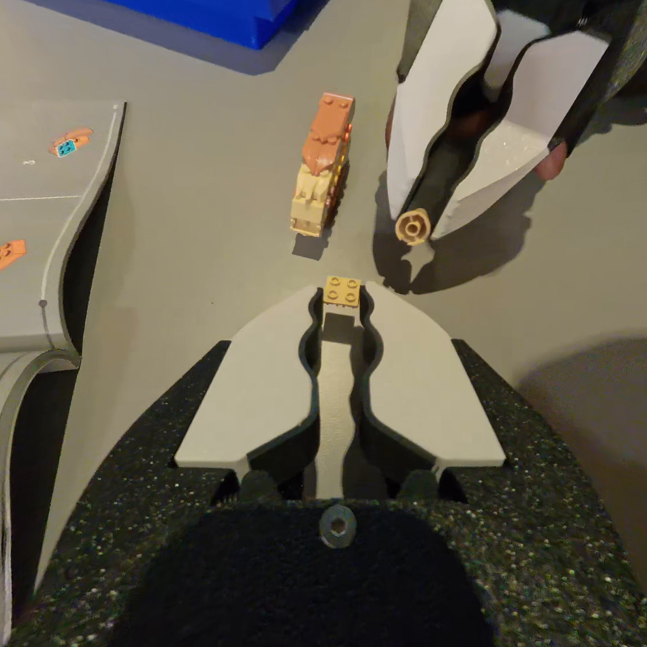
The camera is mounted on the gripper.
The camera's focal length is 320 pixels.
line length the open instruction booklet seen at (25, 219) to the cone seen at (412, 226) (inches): 7.6
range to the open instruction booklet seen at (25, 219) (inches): 6.6
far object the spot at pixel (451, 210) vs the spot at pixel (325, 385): spot at pixel (325, 385)
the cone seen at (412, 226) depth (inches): 5.8
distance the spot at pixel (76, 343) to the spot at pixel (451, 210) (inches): 7.4
